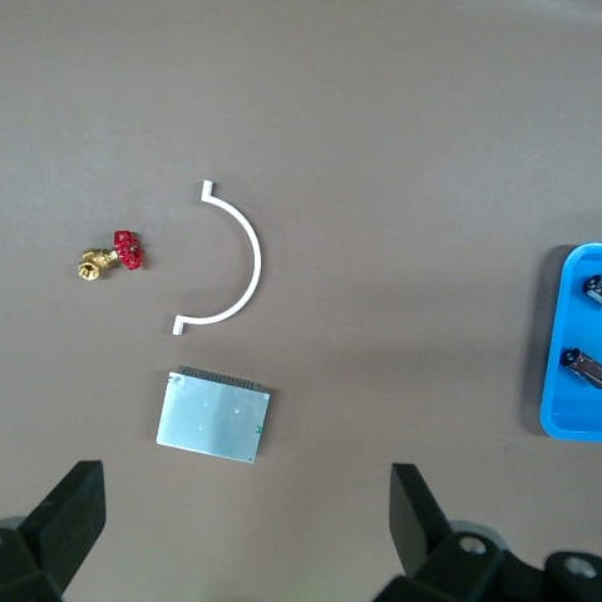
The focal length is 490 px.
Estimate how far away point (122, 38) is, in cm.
59.1
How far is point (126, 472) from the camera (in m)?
0.675
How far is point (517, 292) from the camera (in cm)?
64.8
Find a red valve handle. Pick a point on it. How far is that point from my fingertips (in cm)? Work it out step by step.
Where the fingertips would meet: pixel (246, 490), depth ≈ 16.4 cm
Red valve handle: pixel (127, 243), depth ≈ 58.5 cm
Forward = object depth − fingertip depth = 58.5 − 16.4 = 42.1 cm
Right of the fingertips ≈ -17.1 cm
Down from the fingertips ≈ -13.7 cm
Straight-line distance = √(forward² + right² + down²) = √(42.1² + (-17.1)² + (-13.7)²) = 47.5 cm
